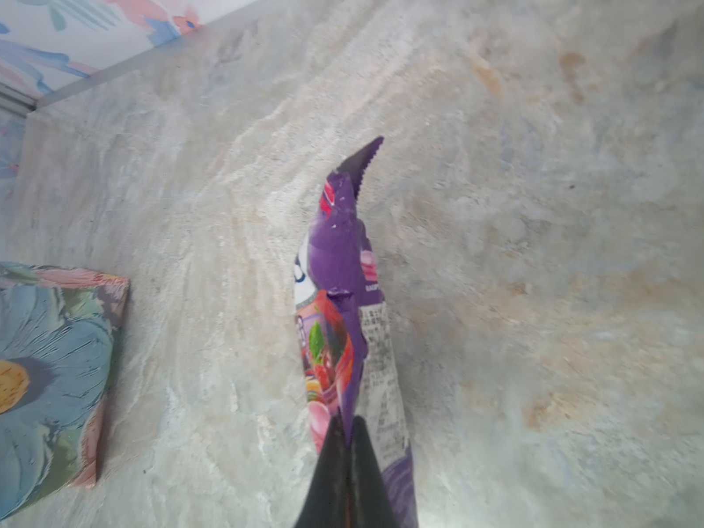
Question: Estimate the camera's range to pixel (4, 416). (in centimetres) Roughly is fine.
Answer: Approximately 20 centimetres.

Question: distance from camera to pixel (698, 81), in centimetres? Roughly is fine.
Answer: Roughly 15 centimetres from the viewpoint.

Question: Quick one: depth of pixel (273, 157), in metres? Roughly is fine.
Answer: 0.25 metres.

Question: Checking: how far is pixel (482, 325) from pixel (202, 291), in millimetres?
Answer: Around 233 millimetres.

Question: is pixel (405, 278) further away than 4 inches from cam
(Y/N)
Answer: Y

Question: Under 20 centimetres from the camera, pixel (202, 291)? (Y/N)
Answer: N

